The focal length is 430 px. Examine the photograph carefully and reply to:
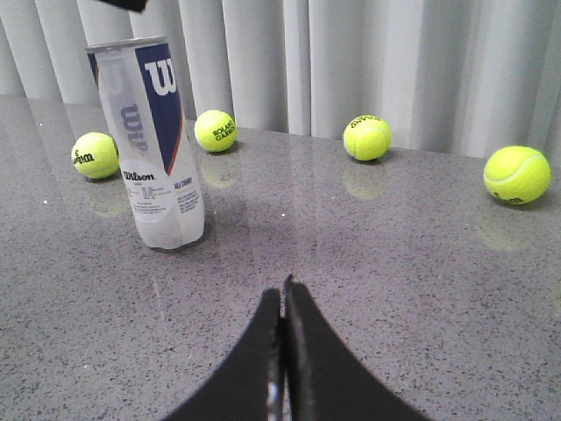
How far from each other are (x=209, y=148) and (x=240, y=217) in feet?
0.726

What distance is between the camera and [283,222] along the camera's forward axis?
0.506 meters

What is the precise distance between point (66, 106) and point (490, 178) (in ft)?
2.983

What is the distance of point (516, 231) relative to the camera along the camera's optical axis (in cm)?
46.1

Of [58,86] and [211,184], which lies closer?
[211,184]

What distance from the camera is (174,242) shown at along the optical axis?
0.450m

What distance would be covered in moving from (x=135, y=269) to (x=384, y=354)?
0.834 feet

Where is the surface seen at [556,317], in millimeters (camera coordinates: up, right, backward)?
(-94, 224, -350)

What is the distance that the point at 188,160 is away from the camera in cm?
42.0

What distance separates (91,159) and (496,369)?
0.549 m

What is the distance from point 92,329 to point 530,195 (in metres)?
0.466

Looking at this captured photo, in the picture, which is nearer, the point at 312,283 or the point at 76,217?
the point at 312,283

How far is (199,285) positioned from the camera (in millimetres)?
409

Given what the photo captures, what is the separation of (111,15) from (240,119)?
1.128 feet

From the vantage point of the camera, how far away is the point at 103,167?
24.72 inches

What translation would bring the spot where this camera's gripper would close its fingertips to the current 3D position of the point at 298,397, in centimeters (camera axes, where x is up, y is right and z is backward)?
(-0.3, 0.1, 3.9)

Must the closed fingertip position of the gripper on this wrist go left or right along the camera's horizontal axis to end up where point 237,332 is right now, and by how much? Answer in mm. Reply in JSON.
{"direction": "left", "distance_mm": 35}

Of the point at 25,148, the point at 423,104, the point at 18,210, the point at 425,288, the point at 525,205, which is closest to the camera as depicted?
the point at 425,288

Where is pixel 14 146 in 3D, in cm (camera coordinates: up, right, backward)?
(9.7, -47.2, -78.2)

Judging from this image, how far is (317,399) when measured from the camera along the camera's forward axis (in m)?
0.066

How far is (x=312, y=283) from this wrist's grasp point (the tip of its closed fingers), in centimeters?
29.1

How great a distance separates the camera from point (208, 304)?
0.385 m

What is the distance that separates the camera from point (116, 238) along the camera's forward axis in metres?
0.493

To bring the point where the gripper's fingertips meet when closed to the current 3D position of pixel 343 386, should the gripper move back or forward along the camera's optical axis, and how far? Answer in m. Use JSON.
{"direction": "back", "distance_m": 0.047}

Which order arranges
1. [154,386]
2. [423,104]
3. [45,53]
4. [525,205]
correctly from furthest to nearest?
[45,53]
[423,104]
[525,205]
[154,386]

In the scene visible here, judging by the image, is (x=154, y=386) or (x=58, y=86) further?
(x=58, y=86)

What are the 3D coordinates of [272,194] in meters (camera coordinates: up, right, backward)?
(0.008, -0.007, -0.572)
